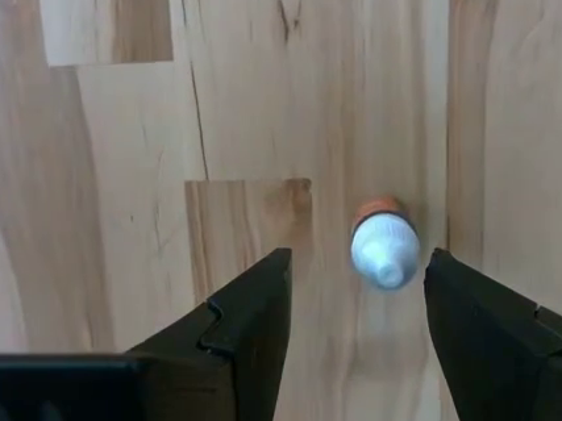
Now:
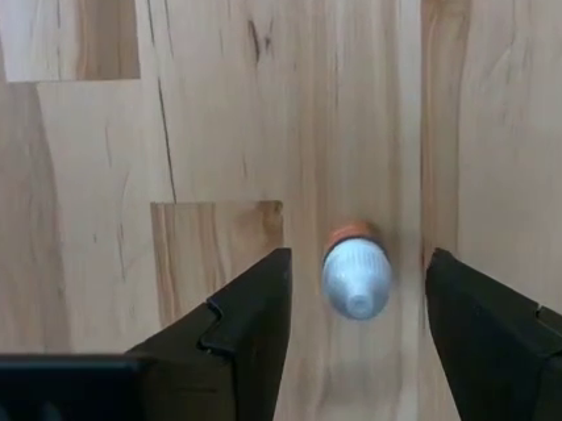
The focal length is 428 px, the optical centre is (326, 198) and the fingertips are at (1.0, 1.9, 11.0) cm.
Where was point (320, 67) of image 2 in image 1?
[347, 47]
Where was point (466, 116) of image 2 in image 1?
[493, 94]
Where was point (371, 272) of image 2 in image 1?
[399, 244]
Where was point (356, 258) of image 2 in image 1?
[383, 232]
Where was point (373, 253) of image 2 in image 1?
[400, 227]
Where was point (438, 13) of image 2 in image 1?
out of view
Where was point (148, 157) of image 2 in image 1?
[181, 137]
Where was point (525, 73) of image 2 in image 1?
[553, 51]
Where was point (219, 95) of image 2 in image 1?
[248, 76]
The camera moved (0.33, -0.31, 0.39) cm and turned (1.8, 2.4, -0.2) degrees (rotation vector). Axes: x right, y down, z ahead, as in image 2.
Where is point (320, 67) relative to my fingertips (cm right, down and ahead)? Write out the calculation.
Same point in image 1: (347, 47)
Lens distortion: small
Corrected for the turn = (347, 47) rotated by (-1.8, -2.4, 0.2) degrees = (329, 62)
Parallax in x = 329 − 320 = 9 px, too small to triangulate
Estimated depth ≈ 14.4 cm
Right of the camera = (x − centre x) × depth / focal length = (320 − 326) × 14.4 / 428 = -0.2 cm
Down from the camera = (y − centre y) × depth / focal length = (67 − 198) × 14.4 / 428 = -4.4 cm
From the fingertips = (right, down, depth) − fingertips = (-0.2, -4.4, 14.4) − (1.0, 1.9, 11.0) = (-1.2, -6.3, 3.4) cm
Is that point where the fingertips would close? no
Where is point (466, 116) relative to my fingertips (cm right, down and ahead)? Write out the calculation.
Same point in image 1: (493, 94)
Lens distortion: small
Corrected for the turn = (493, 94) rotated by (-1.8, -2.4, 0.2) degrees = (472, 110)
Parallax in x = 472 − 466 = 6 px, too small to triangulate
Estimated depth ≈ 14.6 cm
Right of the camera = (x − centre x) × depth / focal length = (466 − 326) × 14.6 / 428 = 4.8 cm
Down from the camera = (y − centre y) × depth / focal length = (116 − 198) × 14.6 / 428 = -2.8 cm
From the fingertips = (right, down, depth) − fingertips = (4.8, -2.8, 14.6) − (1.0, 1.9, 11.0) = (3.8, -4.7, 3.6) cm
Is that point where the fingertips would close? no
